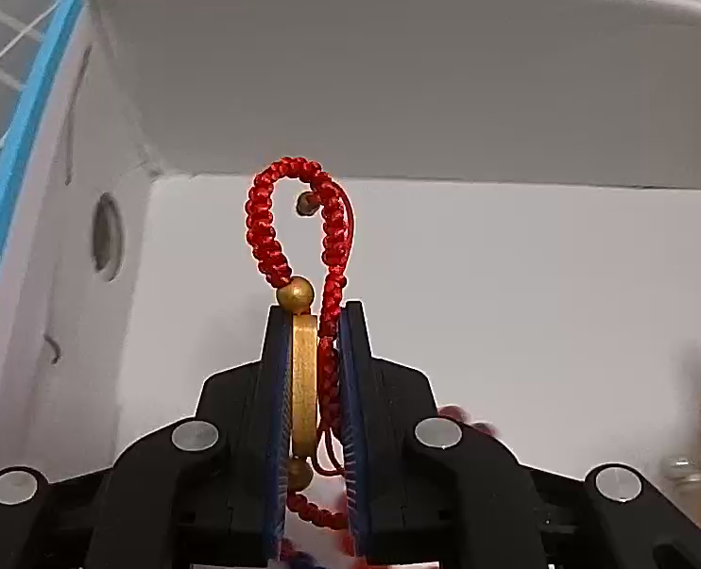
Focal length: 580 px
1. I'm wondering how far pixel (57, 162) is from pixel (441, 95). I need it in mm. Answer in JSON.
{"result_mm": 149}
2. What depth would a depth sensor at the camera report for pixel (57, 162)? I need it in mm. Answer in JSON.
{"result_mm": 156}
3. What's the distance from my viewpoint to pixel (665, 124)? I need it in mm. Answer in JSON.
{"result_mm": 239}
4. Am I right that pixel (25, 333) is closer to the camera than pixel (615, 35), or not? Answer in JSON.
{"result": true}
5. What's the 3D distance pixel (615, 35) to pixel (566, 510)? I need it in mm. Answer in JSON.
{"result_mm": 188}
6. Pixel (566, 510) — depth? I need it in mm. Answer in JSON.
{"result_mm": 74}
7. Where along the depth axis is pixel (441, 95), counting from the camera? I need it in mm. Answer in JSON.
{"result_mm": 225}
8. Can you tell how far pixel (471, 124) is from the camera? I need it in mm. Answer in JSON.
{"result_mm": 240}
